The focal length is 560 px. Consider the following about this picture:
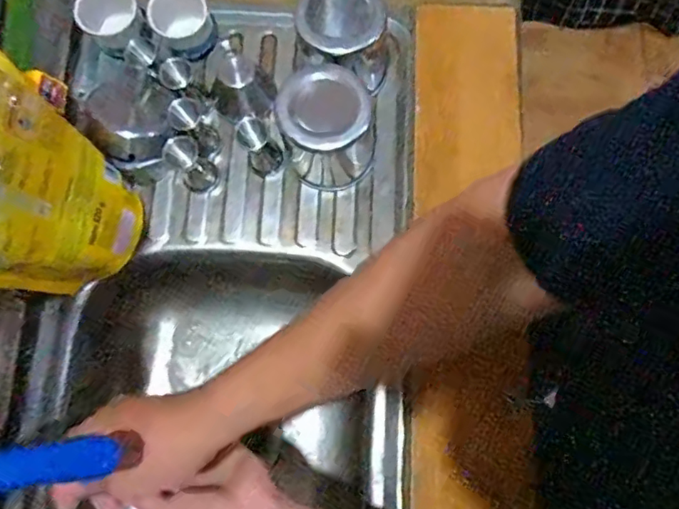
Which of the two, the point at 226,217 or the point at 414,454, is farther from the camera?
the point at 226,217

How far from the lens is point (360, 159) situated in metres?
0.629

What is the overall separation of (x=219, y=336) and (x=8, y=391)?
229 millimetres

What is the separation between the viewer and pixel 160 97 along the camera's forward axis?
26.19 inches

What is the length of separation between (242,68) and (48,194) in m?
0.239

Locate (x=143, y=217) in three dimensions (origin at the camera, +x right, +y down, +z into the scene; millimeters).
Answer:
(-212, -41, 620)

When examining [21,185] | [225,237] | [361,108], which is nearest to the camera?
[21,185]

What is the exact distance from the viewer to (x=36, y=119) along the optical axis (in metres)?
0.515

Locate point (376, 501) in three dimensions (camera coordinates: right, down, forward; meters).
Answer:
(0.036, 0.240, 0.543)

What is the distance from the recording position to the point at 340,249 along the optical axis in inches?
24.07

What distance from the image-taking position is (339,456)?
2.156ft

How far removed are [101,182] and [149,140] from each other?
0.212 ft

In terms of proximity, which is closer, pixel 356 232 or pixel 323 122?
pixel 323 122

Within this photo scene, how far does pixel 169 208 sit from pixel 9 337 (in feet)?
0.674

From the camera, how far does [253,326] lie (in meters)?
0.709

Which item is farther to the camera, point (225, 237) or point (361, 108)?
point (225, 237)

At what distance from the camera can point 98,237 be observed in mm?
565

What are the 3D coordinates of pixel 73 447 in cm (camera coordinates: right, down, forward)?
(-14.9, 10.8, 32.5)

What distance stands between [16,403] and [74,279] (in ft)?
0.438

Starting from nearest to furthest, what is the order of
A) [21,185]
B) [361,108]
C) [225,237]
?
[21,185] → [361,108] → [225,237]

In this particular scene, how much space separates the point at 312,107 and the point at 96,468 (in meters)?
0.362

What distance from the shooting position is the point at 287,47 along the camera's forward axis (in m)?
0.669

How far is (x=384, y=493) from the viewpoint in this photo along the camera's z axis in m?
0.546
